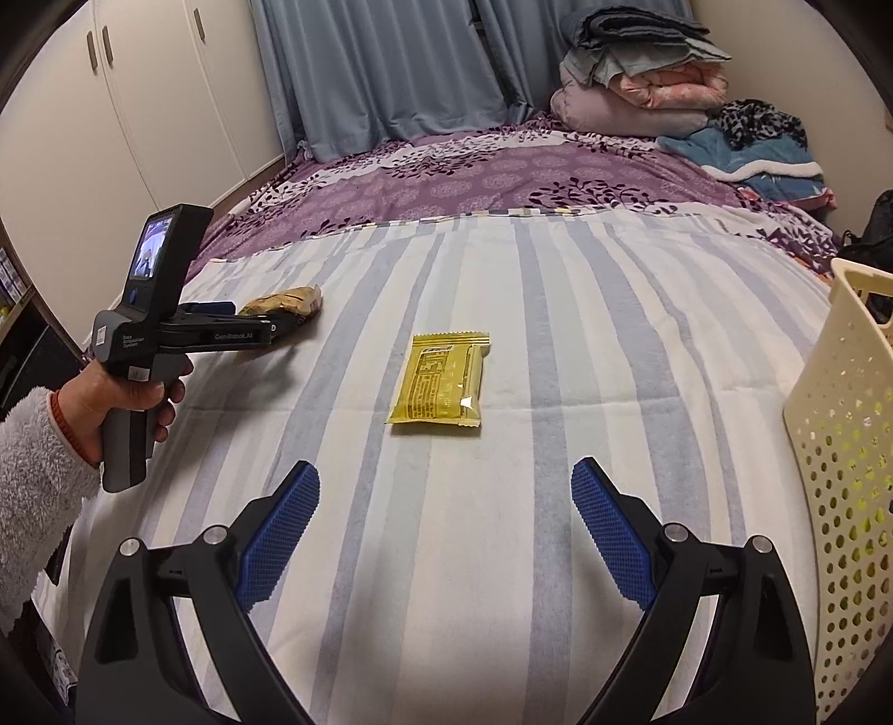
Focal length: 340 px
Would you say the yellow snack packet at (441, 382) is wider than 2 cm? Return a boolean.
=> true
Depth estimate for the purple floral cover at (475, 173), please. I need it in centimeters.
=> approximately 75 cm
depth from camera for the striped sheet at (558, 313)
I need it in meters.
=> approximately 0.24 m
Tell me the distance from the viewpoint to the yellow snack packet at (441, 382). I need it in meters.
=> approximately 0.20 m
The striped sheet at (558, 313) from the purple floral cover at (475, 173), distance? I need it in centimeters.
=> approximately 66 cm
